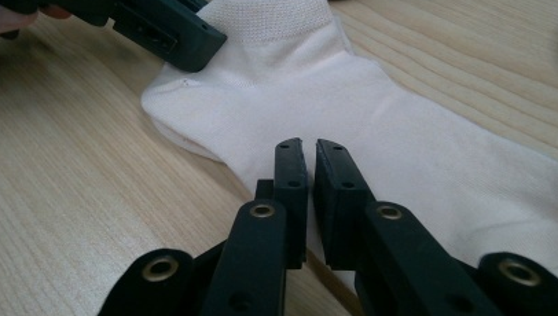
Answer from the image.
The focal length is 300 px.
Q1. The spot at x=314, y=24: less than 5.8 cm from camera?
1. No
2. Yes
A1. 1. No

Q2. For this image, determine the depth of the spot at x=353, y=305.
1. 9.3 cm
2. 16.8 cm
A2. 1. 9.3 cm

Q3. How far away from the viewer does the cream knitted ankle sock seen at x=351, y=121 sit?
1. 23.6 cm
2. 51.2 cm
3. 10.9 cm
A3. 3. 10.9 cm

